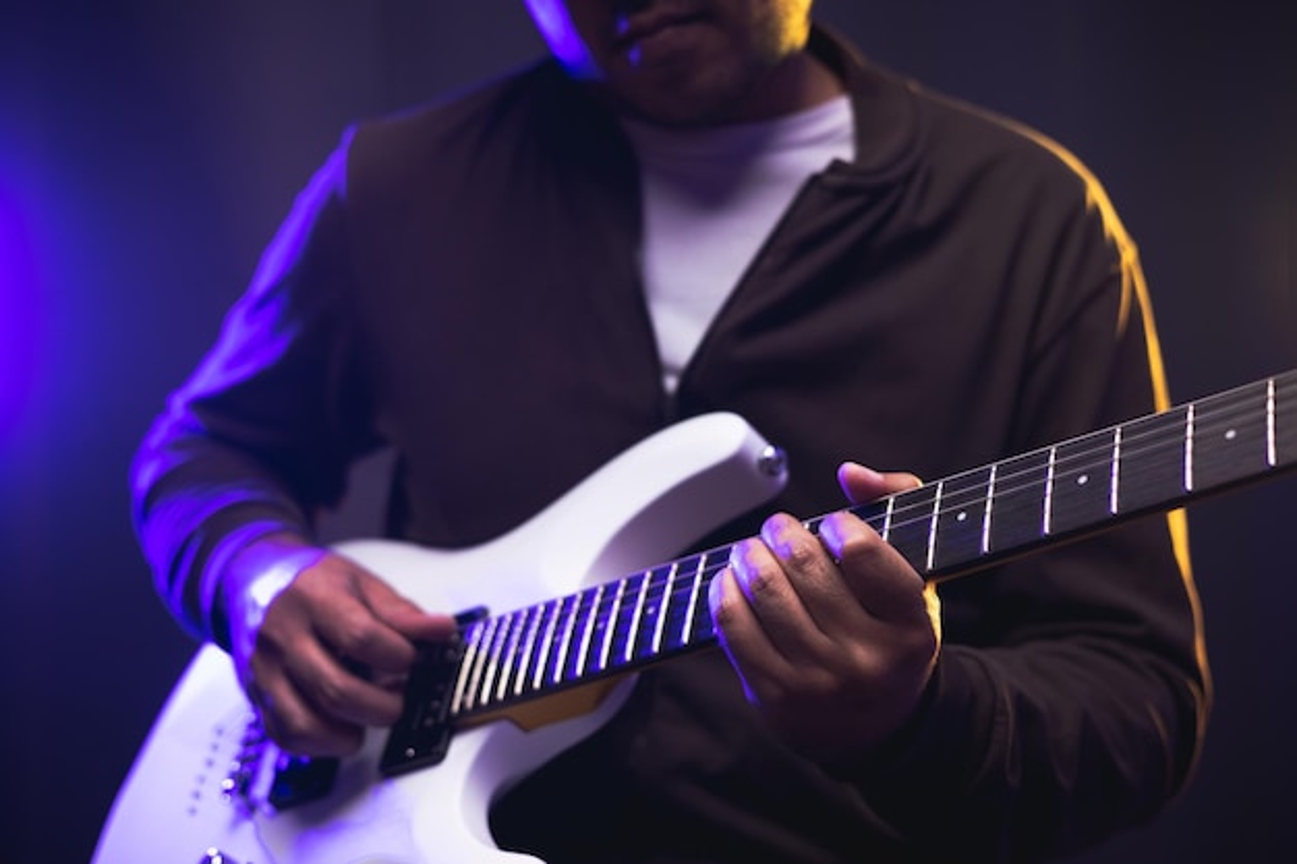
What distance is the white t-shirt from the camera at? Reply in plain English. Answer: It's roughly 1.22 meters from the lens.
